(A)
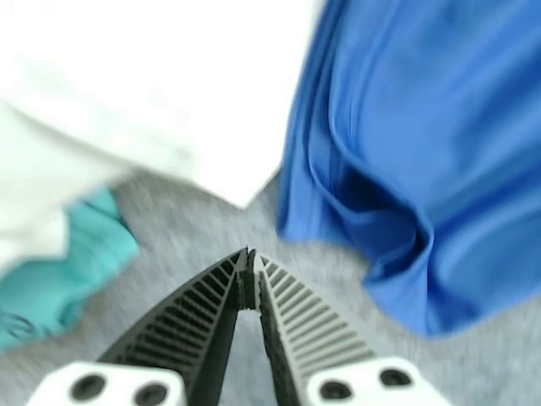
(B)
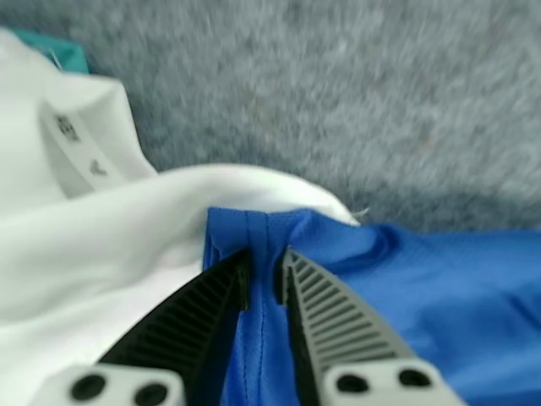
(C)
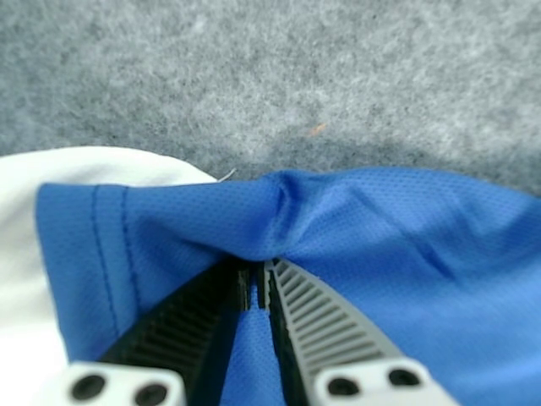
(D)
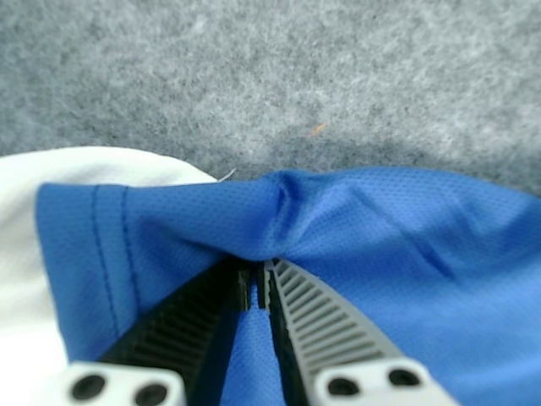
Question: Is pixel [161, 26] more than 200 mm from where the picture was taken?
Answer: no

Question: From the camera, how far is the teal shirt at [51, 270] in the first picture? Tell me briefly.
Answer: Roughly 163 mm.

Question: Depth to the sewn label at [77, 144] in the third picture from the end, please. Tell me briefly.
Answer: Depth: 114 mm.

